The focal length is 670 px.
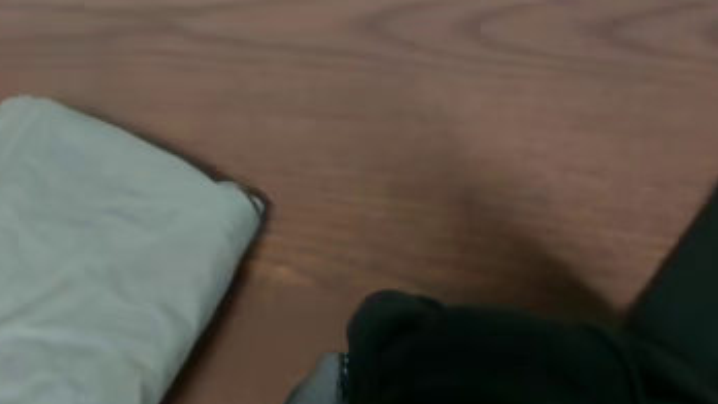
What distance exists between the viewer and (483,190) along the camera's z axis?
18.61 inches

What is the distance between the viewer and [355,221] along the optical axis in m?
0.468

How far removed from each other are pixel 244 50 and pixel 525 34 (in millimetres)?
240

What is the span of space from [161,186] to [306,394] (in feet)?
1.210

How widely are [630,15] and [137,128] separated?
420mm

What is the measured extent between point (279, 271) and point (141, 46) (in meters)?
0.271

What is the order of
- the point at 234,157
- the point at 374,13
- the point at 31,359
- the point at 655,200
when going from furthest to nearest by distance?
the point at 374,13, the point at 234,157, the point at 655,200, the point at 31,359

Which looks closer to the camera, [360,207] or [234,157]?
[360,207]

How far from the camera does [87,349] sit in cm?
35.5

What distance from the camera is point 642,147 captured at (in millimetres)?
481

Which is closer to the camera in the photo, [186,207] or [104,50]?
[186,207]

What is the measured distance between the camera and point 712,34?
535 mm

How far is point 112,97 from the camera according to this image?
1.826 feet

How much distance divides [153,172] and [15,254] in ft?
0.310

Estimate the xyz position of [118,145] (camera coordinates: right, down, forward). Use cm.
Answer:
(-16.2, -3.8, 44.7)

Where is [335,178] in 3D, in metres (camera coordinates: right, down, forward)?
(-0.018, -0.018, 0.490)

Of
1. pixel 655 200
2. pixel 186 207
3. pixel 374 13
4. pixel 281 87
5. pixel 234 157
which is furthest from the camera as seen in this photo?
pixel 374 13

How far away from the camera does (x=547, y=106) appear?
1.674 ft

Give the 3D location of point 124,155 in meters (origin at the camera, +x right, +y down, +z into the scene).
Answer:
(-0.156, -0.031, 0.442)

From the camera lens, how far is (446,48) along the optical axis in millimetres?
554

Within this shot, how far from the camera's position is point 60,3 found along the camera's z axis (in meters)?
0.636

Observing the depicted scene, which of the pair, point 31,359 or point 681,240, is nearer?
point 31,359

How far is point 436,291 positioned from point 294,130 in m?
0.172
